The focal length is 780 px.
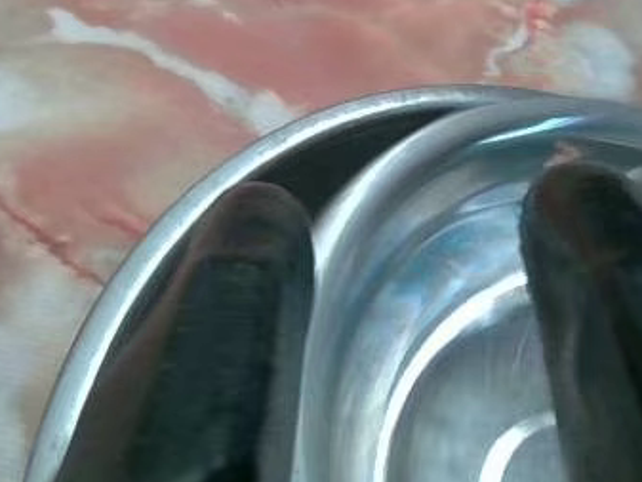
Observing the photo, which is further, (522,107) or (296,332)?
(522,107)

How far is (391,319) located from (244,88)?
0.318 feet

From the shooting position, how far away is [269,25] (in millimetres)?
230

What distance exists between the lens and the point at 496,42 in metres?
0.250

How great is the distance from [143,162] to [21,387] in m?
0.062

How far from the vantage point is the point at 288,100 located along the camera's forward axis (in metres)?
0.214

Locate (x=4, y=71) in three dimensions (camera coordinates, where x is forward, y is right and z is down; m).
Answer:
(0.198, -0.080, -0.043)

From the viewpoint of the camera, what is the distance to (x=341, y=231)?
0.118 m

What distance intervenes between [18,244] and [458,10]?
16.2 centimetres

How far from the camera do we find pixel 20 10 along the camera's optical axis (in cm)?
21.0

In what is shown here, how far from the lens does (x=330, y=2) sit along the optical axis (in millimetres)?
243

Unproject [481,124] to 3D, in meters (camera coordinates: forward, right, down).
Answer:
(0.140, 0.030, -0.022)

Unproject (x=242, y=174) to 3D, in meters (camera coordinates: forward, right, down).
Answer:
(0.176, -0.018, -0.015)

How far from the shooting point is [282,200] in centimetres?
9.6

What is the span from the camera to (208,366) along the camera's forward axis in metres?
0.064

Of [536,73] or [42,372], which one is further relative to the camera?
[536,73]

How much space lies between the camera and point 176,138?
197 mm

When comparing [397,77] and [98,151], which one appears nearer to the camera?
[98,151]

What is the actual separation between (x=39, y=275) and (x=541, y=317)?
0.374 ft

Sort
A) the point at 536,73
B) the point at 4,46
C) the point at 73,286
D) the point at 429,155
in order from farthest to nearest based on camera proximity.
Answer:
the point at 536,73 → the point at 4,46 → the point at 73,286 → the point at 429,155

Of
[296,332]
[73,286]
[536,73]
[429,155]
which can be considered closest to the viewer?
[296,332]

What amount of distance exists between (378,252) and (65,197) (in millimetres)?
83
